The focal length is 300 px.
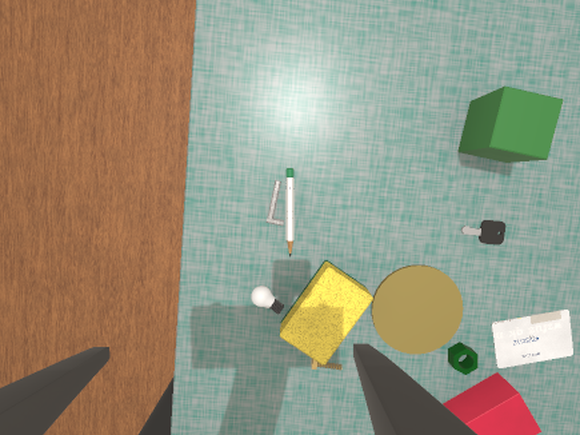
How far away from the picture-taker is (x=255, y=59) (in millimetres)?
298

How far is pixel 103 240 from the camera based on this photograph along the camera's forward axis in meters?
1.040

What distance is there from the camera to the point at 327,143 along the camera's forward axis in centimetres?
30.8

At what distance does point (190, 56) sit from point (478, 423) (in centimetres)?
109.9

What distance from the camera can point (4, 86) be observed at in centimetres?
97.8

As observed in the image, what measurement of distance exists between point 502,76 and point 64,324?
53.69 inches

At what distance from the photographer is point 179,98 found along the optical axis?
97.4cm

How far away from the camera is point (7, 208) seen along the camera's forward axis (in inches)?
40.57

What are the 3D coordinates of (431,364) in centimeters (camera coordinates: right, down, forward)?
(15.8, 16.3, 33.8)

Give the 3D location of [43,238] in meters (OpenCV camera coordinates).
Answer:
(-0.826, 0.066, 1.042)

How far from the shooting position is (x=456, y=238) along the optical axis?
0.319 metres

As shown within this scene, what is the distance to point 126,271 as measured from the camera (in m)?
1.053

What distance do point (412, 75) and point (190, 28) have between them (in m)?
0.910

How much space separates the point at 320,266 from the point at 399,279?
85 mm
